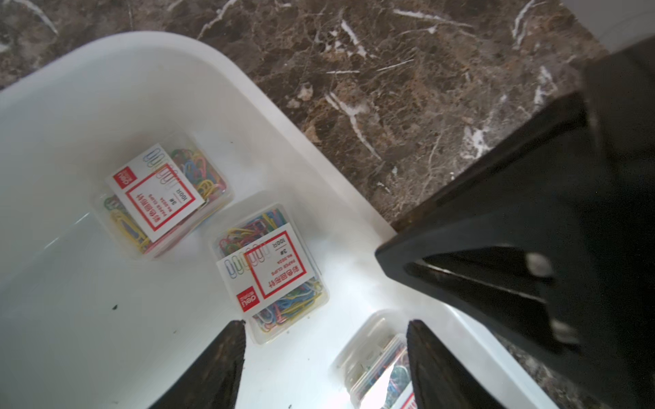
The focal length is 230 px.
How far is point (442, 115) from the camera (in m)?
0.210
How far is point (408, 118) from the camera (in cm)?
20.4
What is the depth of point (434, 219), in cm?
7.8
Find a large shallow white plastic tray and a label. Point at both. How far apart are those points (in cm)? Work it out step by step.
Large shallow white plastic tray: at (85, 354), depth ~ 13.8 cm
Label: at (158, 195), depth ~ 13.7 cm
Difference in the image plane ~ 10.0 cm
Depth difference = 13.8 - 13.7 = 0.1 cm
Distance = sqrt(difference in the image plane**2 + depth difference**2) = sqrt(10.0**2 + 0.1**2) = 10.0 cm
